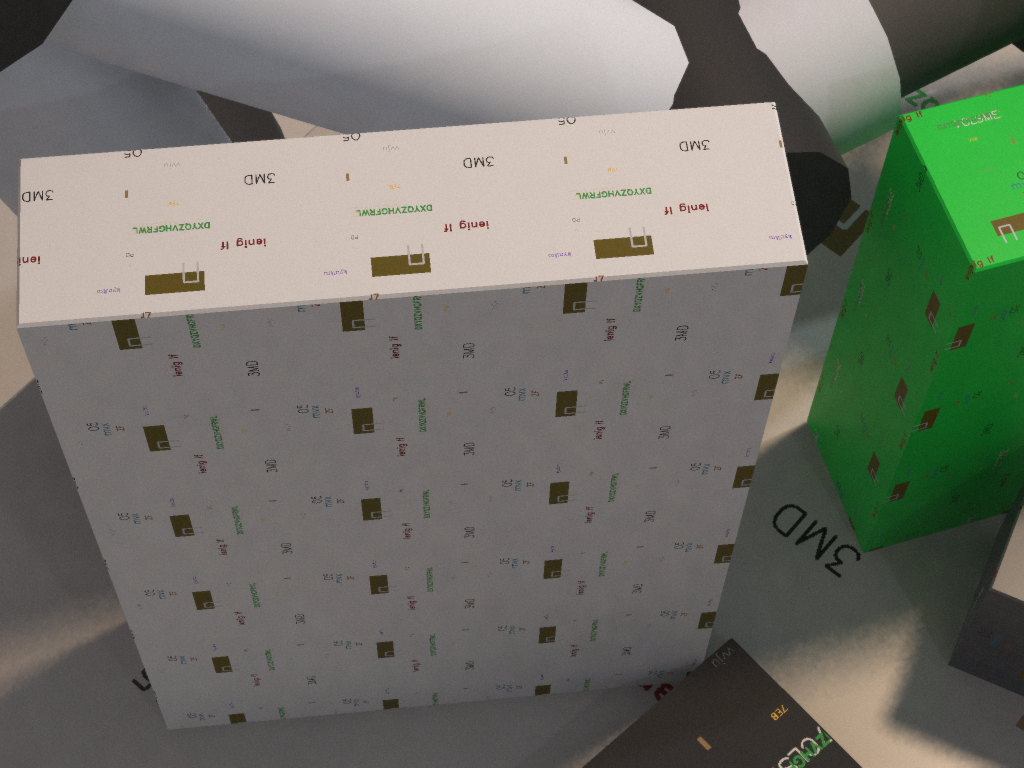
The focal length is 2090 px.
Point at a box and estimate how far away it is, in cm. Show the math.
Pixel: (415, 399)
Endpoints: (61, 446), (773, 392)
Apparent size = sqrt((773 - 61)^2 + (446 - 392)^2) = 714 px
Actual size ≈ 19.5 cm
Distance from the camera = focal length * actual size / apparent size = 2090 * 19.5 / 714 = 57.1 cm
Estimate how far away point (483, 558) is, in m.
0.655
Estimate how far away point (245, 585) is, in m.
0.655
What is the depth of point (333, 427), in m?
0.569
